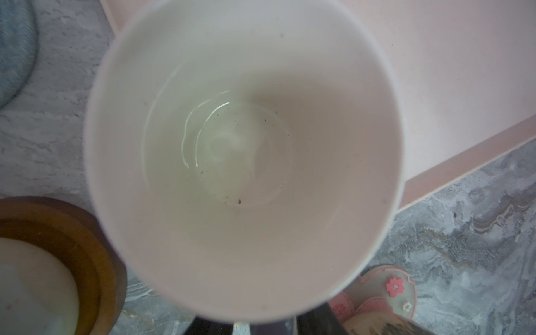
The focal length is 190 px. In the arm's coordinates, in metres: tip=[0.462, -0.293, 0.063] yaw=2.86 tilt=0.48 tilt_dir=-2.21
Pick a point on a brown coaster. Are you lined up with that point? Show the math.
Brown coaster: pixel (95, 260)
Going straight down, the gripper lands at: (252, 235)
Offset right in the picture ≈ -0.097 m
Offset up in the picture ≈ -0.004 m
Picture right, in the arm's axes = (cos(yaw), sin(yaw)) = (cos(2.86), sin(2.86)) = (-0.961, 0.278)
Picture up, in the arm's axes = (-sin(yaw), cos(yaw)) = (-0.278, -0.961)
Move = offset right × picture right + offset up × picture up = -0.097 × (-0.961, 0.278) + (-0.004) × (-0.278, -0.961) = (0.094, -0.023) m
Goal = tip + move = (0.462, -0.293) + (0.094, -0.023) = (0.556, -0.316) m
Length of the move = √(0.094² + (-0.023)²) = 0.097 m
Lined up (within 0.02 m)? 0.097 ≥ 0.02, so no
